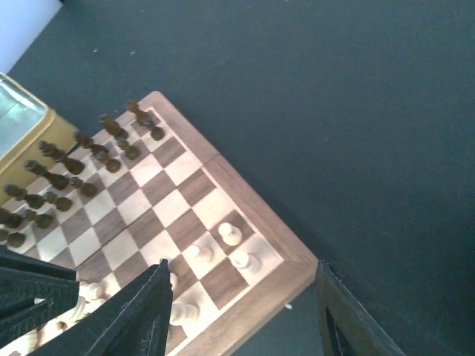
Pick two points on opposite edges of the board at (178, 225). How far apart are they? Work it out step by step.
Actual size ≈ 15.9 cm
Edges: (106, 293), (236, 172)
Apparent size = √((236 - 106)² + (293 - 172)²) = 178 px
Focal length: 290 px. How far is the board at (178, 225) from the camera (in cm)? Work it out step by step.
Distance = focal length · actual size / apparent size = 290 · 15.9 / 178 = 25.9 cm
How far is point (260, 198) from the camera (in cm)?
25.8
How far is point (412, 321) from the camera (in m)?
0.209
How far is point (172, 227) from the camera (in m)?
0.268
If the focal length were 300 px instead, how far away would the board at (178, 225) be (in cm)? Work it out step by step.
Distance = focal length · actual size / apparent size = 300 · 15.9 / 178 = 26.8 cm
